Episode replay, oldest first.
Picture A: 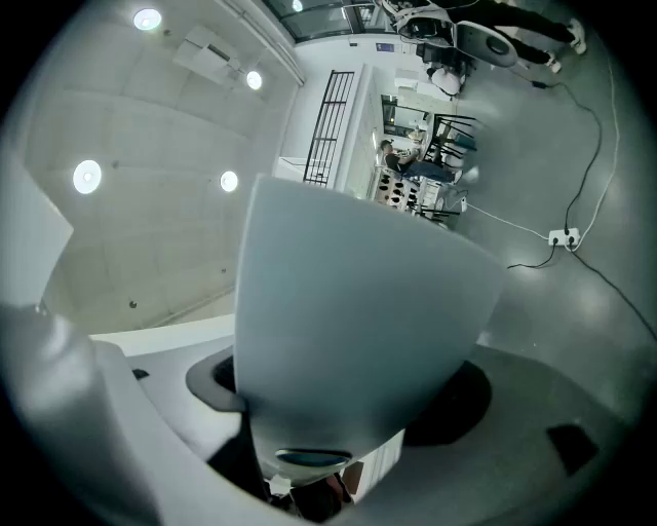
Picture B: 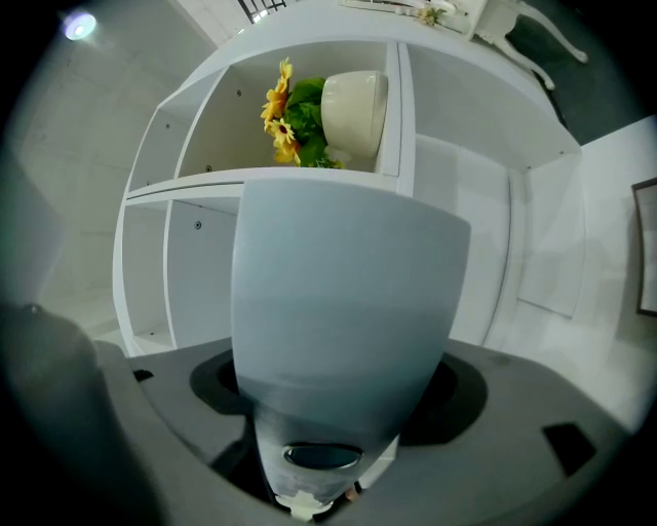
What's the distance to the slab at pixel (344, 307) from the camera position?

4 centimetres

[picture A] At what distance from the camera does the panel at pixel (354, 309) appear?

5 centimetres

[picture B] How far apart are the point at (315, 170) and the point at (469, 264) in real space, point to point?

45 centimetres

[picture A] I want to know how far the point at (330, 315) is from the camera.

5 centimetres

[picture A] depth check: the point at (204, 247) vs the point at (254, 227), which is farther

the point at (204, 247)

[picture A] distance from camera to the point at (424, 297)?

5 centimetres

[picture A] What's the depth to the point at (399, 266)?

5 centimetres

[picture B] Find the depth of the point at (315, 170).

14 centimetres

